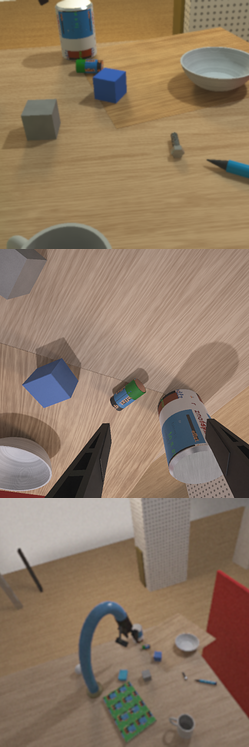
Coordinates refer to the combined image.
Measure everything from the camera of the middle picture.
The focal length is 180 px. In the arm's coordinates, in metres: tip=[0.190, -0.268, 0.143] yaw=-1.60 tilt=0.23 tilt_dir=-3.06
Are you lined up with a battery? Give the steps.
Battery: pixel (128, 394)
Spot straight below the gripper: (143, 341)
Gap right in the image ~ -0.025 m
Gap up in the image ~ -0.069 m
Image right, in the arm's axes = (cos(yaw), sin(yaw)) = (cos(-1.60), sin(-1.60)) = (-0.029, -1.000)
Image up, in the arm's axes = (-sin(yaw), cos(yaw)) = (1.000, -0.029)
Move = gap right * image right + gap up * image up = -0.025 * (-0.029, -1.000) + (-0.069) * (1.000, -0.029) = (-0.068, 0.027) m
Goal = tip + move = (0.190, -0.268) + (-0.068, 0.027) = (0.122, -0.241) m
Length of the move = sqrt((-0.068)**2 + 0.027**2) = 0.073 m
Lined up (within 0.02 m)? 0.073 >= 0.02, so no
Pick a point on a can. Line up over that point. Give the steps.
Can: pixel (186, 437)
Spot straight below the gripper: (143, 341)
Gap right in the image ~ 0.042 m
Gap up in the image ~ -0.083 m
Image right, in the arm's axes = (cos(yaw), sin(yaw)) = (cos(-1.60), sin(-1.60)) = (-0.029, -1.000)
Image up, in the arm's axes = (-sin(yaw), cos(yaw)) = (1.000, -0.029)
Move = gap right * image right + gap up * image up = 0.042 * (-0.029, -1.000) + (-0.083) * (1.000, -0.029) = (-0.084, -0.040) m
Goal = tip + move = (0.190, -0.268) + (-0.084, -0.040) = (0.106, -0.308) m
Length of the move = sqrt((-0.084)**2 + (-0.040)**2) = 0.093 m
Already lined up (within 0.02 m)? 0.093 >= 0.02, so no
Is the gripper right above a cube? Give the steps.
Cube: pixel (51, 383)
Spot straight below the gripper: (143, 341)
Gap right in the image ~ -0.114 m
Gap up in the image ~ -0.031 m
Image right, in the arm's axes = (cos(yaw), sin(yaw)) = (cos(-1.60), sin(-1.60)) = (-0.029, -1.000)
Image up, in the arm's axes = (-sin(yaw), cos(yaw)) = (1.000, -0.029)
Move = gap right * image right + gap up * image up = -0.114 * (-0.029, -1.000) + (-0.031) * (1.000, -0.029) = (-0.028, 0.115) m
Goal = tip + move = (0.190, -0.268) + (-0.028, 0.115) = (0.162, -0.153) m
Length of the move = sqrt((-0.028)**2 + 0.115**2) = 0.118 m
Lined up (within 0.02 m)? 0.118 >= 0.02, so no
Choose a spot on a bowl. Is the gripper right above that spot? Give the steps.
Bowl: pixel (13, 464)
Spot straight below the gripper: (143, 341)
Gap right in the image ~ -0.257 m
Gap up in the image ~ -0.233 m
Image right, in the arm's axes = (cos(yaw), sin(yaw)) = (cos(-1.60), sin(-1.60)) = (-0.029, -1.000)
Image up, in the arm's axes = (-sin(yaw), cos(yaw)) = (1.000, -0.029)
Move = gap right * image right + gap up * image up = -0.257 * (-0.029, -1.000) + (-0.233) * (1.000, -0.029) = (-0.226, 0.264) m
Goal = tip + move = (0.190, -0.268) + (-0.226, 0.264) = (-0.036, -0.004) m
Length of the move = sqrt((-0.226)**2 + 0.264**2) = 0.348 m
Lined up (within 0.02 m)? 0.348 >= 0.02, so no
